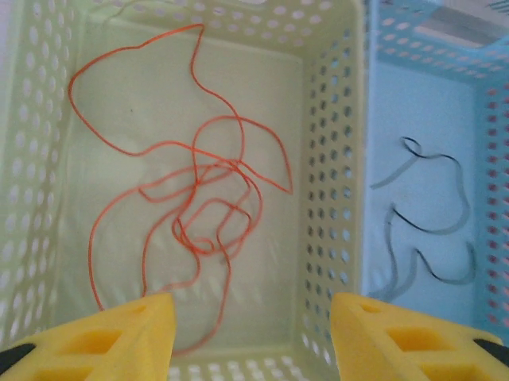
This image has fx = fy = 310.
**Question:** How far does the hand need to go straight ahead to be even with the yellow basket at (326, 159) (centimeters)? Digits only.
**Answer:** 16.4

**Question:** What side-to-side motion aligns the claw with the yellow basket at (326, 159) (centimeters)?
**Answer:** right by 6.0

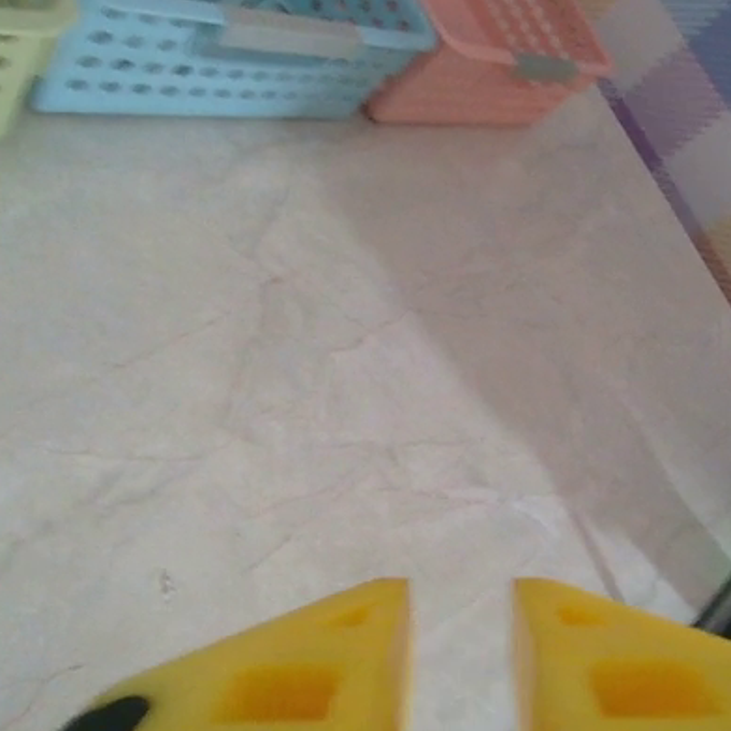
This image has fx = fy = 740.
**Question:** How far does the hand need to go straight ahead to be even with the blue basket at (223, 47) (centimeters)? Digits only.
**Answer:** 29.2

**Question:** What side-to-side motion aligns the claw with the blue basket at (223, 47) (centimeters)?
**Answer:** left by 10.6

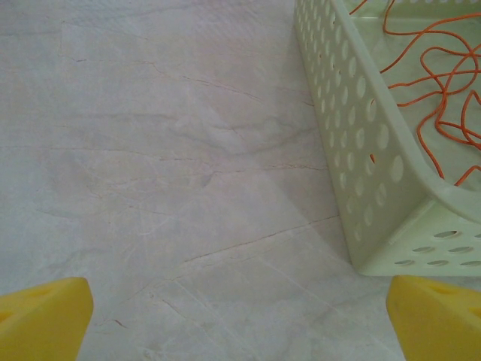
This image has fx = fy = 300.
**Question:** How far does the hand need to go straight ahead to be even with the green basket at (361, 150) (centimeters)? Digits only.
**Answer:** 5.2

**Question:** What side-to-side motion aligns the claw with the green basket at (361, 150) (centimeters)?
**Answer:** right by 5.3

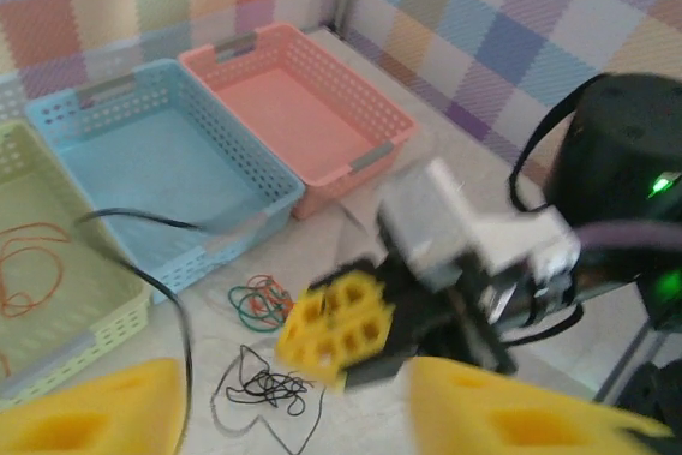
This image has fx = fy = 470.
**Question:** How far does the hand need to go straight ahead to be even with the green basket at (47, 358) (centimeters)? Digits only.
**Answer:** 22.3

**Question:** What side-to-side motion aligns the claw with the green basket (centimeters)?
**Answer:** left by 20.0

